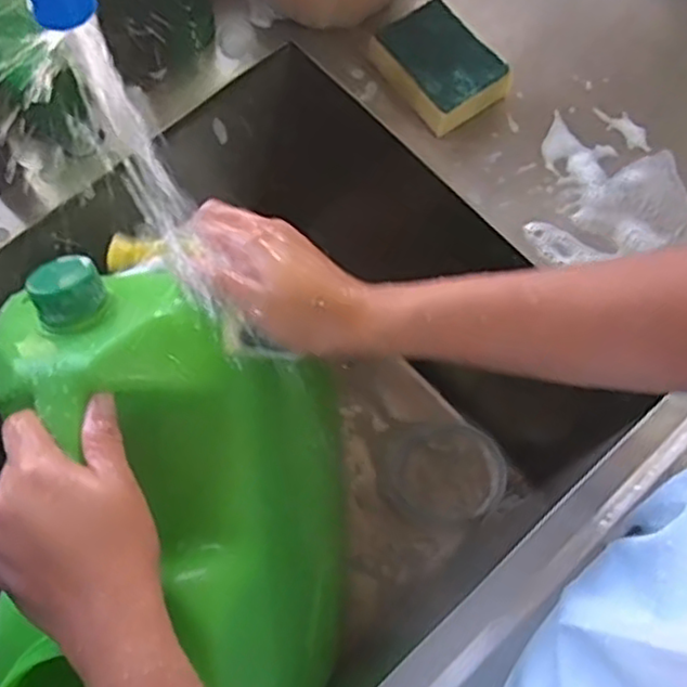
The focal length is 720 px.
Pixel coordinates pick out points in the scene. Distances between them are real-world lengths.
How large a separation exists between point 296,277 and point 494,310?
0.357ft

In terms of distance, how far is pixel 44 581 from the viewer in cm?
32.1

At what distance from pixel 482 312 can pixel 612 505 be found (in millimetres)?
222

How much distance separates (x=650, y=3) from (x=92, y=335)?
1.930ft

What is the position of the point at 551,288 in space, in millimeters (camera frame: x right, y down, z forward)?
(110, -27, 400)

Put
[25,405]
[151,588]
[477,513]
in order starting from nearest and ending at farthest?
[151,588]
[25,405]
[477,513]

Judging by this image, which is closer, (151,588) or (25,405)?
(151,588)

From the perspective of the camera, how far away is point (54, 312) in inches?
14.79

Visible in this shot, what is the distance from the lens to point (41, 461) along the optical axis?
0.34 meters

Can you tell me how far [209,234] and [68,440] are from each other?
14.0cm

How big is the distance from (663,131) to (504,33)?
161mm

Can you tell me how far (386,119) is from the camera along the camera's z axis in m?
0.61

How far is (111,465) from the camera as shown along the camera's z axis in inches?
13.62

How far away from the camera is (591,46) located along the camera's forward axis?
25.55 inches

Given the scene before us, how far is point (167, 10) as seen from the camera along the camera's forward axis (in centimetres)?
57.8

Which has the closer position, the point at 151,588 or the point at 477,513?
the point at 151,588

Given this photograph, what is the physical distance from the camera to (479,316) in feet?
1.29

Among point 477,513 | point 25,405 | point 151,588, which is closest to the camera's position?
point 151,588

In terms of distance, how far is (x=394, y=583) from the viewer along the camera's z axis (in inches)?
31.55

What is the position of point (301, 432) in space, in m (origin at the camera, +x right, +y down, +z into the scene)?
(-0.031, 0.066, 0.513)

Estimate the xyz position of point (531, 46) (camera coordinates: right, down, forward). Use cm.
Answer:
(15.8, -25.0, 65.0)

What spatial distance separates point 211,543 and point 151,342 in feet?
0.39
